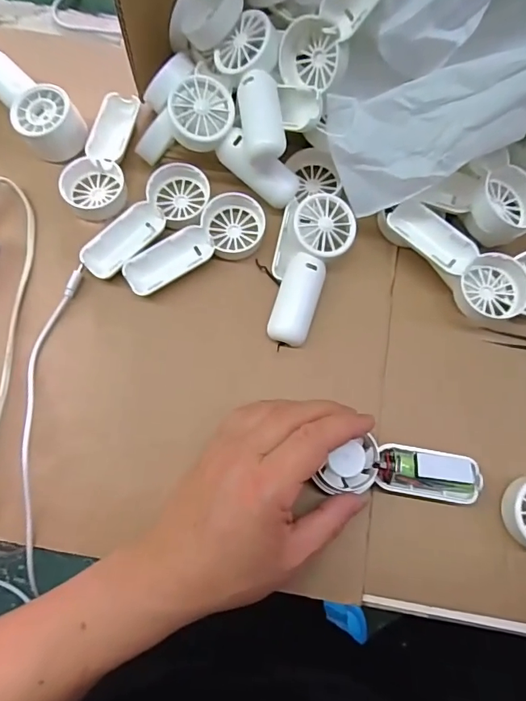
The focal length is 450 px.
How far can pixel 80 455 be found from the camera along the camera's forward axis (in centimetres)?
31.3

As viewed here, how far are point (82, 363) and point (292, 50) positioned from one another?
0.27 metres

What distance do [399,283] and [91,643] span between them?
0.989ft

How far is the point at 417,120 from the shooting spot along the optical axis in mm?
298

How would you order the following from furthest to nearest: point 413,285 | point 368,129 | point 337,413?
point 413,285, point 368,129, point 337,413

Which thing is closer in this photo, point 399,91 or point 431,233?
point 399,91

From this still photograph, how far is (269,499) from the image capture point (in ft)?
0.78

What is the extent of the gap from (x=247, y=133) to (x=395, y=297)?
0.529ft

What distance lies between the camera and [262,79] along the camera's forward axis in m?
0.31

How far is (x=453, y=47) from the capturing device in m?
0.27

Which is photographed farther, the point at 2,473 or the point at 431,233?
the point at 431,233

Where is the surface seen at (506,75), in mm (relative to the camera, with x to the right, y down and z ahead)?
(143, -162, 264)

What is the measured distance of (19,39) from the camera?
0.43 m

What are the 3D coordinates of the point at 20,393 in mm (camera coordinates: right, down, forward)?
(-165, 29, 307)

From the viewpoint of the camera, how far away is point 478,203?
0.31 metres

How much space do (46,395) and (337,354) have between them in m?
0.21

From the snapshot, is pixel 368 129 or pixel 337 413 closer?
pixel 337 413

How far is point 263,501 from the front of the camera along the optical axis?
0.775ft

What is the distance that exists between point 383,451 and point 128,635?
0.18 m

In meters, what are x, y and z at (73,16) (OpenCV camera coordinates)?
(-0.175, -0.310, 0.417)

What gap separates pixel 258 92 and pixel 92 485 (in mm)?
295

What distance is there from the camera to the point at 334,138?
314 millimetres

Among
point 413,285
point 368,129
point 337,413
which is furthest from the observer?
point 413,285
